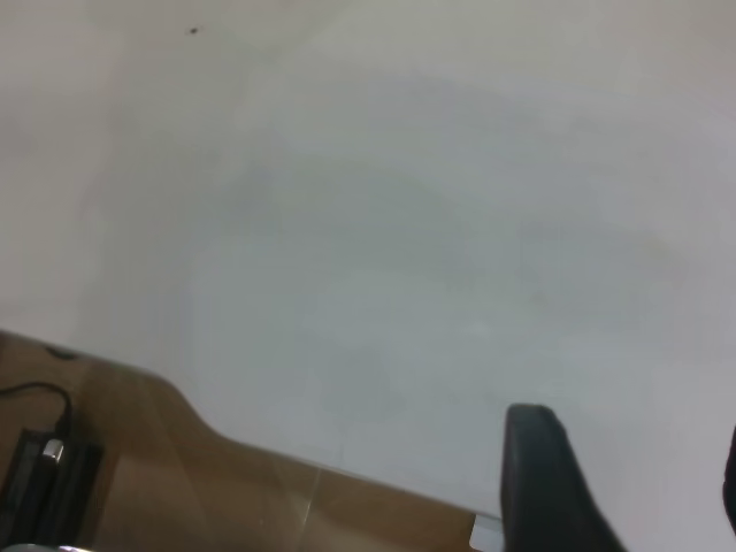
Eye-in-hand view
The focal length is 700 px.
<question>Tell me how far into the scene the point at (595, 266) sits, measured from the camera. Use centimeters. Digits only.</question>
<answer>44</answer>
<question>Not the pixel distance, the real one: how far is the point at (229, 105) from the point at (470, 225), in centimeters? Digits only.</question>
<answer>19</answer>
<question>Between the point at (581, 140) and the point at (161, 472), what's closest to the camera?</question>
<answer>point at (581, 140)</answer>
<question>How far from the camera would you say the point at (229, 105) is, in centimeters? Digits only.</question>
<answer>49</answer>
<question>Depth estimate for the point at (470, 225), please. Use centimeters. Digits only.</question>
<answer>45</answer>
<question>Is the point at (390, 374) less than 60 cm away from where the picture was taken? Return a boolean.</question>
<answer>true</answer>
<question>Quick one: depth of the point at (566, 235), in centimeters? Digits only.</question>
<answer>45</answer>
